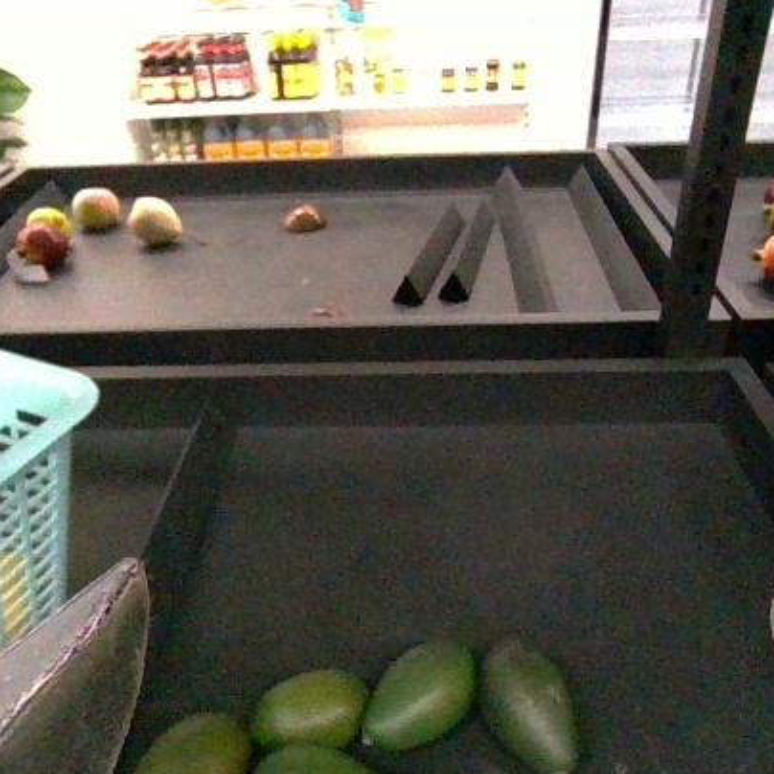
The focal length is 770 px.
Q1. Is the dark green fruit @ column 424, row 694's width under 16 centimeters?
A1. yes

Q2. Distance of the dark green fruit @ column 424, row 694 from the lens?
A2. The depth is 52.2 centimeters.

